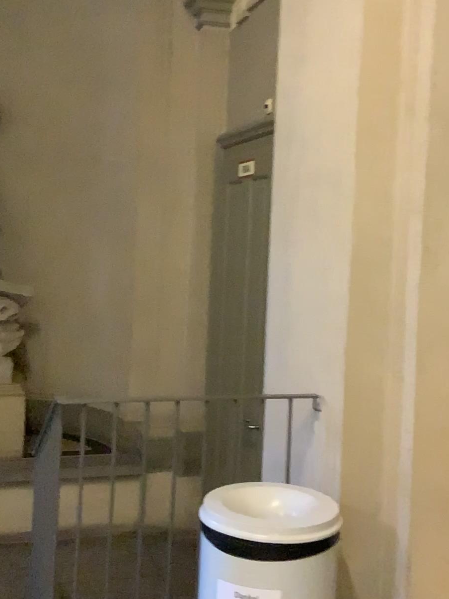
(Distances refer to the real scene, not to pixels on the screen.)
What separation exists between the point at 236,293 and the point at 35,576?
200 centimetres

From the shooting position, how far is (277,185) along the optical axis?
3.39 m

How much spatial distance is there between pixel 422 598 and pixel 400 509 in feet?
1.03

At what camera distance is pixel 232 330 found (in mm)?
4811

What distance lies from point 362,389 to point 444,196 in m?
0.75

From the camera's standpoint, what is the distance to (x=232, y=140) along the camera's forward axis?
4908 mm

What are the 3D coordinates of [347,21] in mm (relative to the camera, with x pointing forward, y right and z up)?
(2827, 450, 1013)

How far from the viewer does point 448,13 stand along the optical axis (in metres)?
2.62

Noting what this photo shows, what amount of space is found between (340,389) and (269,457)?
0.60m

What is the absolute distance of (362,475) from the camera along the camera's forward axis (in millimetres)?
2897

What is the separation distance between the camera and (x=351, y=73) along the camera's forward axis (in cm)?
280

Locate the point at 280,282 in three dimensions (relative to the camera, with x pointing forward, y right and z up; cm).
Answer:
(340, 24, 8)

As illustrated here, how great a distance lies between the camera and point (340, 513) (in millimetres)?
2965

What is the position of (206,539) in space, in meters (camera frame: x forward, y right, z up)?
(2.53, -0.06, -0.75)

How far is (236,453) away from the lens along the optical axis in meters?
4.76

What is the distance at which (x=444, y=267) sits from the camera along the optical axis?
270cm
